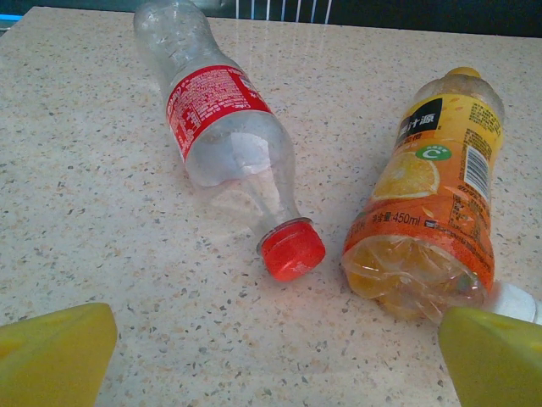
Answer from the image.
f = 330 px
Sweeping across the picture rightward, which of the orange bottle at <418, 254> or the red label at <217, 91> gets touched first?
the red label
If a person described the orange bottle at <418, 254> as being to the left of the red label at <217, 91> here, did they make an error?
yes
